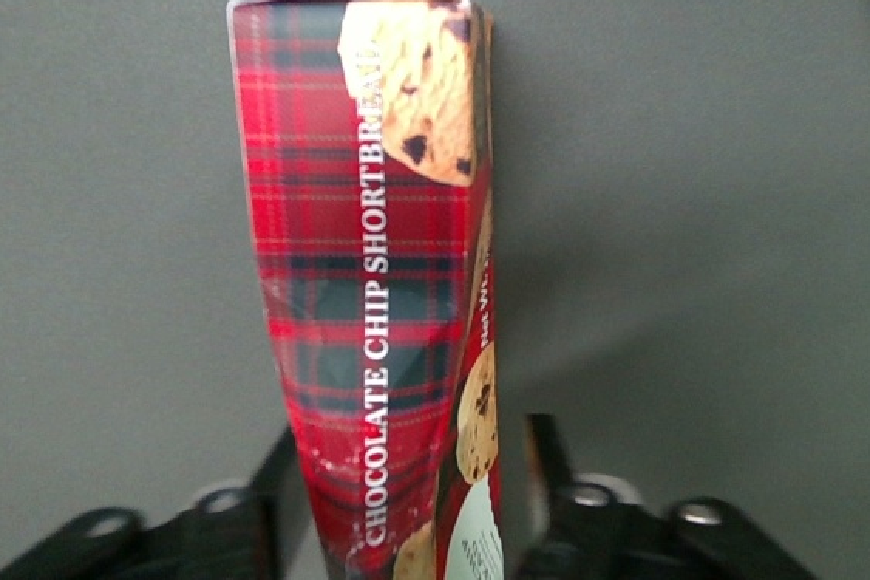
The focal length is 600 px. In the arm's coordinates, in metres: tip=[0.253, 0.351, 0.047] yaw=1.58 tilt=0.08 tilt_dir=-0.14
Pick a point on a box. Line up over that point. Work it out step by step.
Box: at (362, 90)
Going straight down, the gripper lands at: (417, 433)
Gap right in the image: about -0.002 m
Gap up in the image: about 0.091 m
Image right, in the arm's axes = (cos(yaw), sin(yaw)) = (cos(1.58), sin(1.58)) = (-0.009, 1.000)
Image up, in the arm's axes = (-sin(yaw), cos(yaw)) = (-1.000, -0.009)
Move = gap right * image right + gap up * image up = -0.002 * (-0.009, 1.000) + 0.091 * (-1.000, -0.009) = (-0.091, -0.003) m
Target = tip + move = (0.253, 0.351) + (-0.091, -0.003) = (0.162, 0.348) m
Length of the move = sqrt((-0.091)^2 + (-0.003)^2) = 0.091 m
Lined up to begin with (within 0.02 m)? 0.091 >= 0.02, so no
